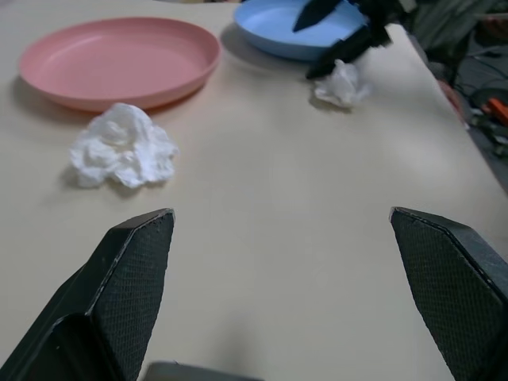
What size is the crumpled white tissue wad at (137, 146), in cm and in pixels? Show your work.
Real size ≈ 7.1 cm
Edges: (73, 144), (176, 148)
Apparent size = sqrt((176 - 73)^2 + (148 - 144)^2) = 103 px
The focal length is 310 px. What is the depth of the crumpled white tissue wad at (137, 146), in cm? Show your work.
Distance = focal length * real size / apparent size = 310 * 7.1 / 103 = 21.4 cm
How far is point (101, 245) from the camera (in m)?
0.069
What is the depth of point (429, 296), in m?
0.081
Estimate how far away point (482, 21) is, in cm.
84.4
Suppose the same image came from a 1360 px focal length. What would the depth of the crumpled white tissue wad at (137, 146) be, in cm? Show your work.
Distance = focal length * real size / apparent size = 1360 * 7.1 / 103 = 93.7 cm
